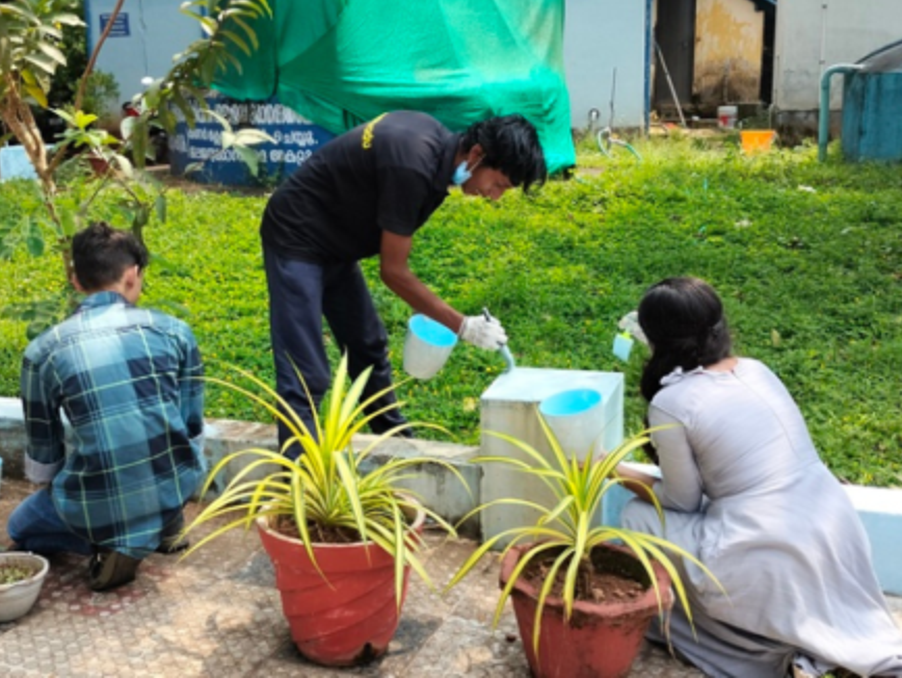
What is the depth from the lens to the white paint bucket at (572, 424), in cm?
352.1
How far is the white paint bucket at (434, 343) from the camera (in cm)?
406.8
